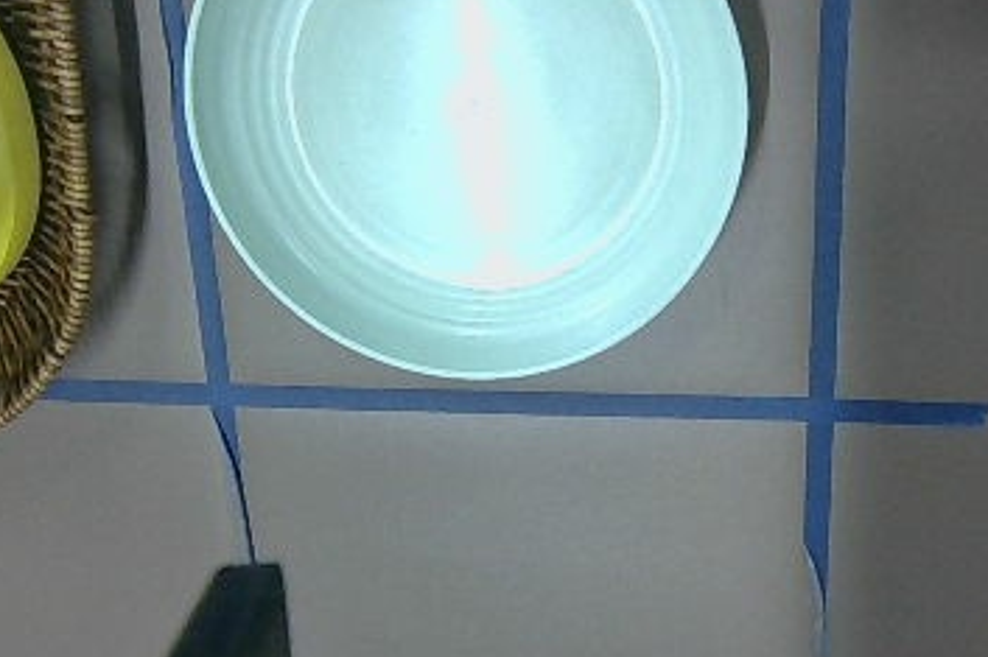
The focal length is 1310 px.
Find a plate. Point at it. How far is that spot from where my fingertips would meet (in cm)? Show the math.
Where the fingertips would meet: at (679, 588), depth ≈ 15.9 cm
Plate: at (466, 88), depth ≈ 46.8 cm
Ahead = object depth - fingertip depth = 46.8 - 15.9 = 30.9 cm
Right of the fingertips ≈ -5.4 cm
Down from the fingertips ≈ -10.4 cm
Distance = √(ahead² + right² + down²) = √(30.9² + (-5.4)² + (-10.4)²) = 33.0 cm
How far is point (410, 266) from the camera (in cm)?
49.0
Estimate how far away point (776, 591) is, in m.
0.53
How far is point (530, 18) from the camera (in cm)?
45.6
